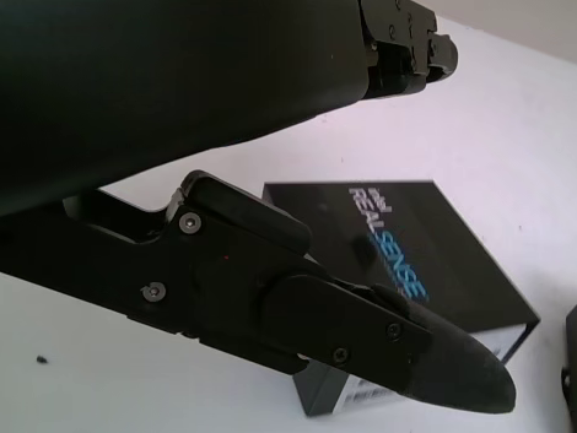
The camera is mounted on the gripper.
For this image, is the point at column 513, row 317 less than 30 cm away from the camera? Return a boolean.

true

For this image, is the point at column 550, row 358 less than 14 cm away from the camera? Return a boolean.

false

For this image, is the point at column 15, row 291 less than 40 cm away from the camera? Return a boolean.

true

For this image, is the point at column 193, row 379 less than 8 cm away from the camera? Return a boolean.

false

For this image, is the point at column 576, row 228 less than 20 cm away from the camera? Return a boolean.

false

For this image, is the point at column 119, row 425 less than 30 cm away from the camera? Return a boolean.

true

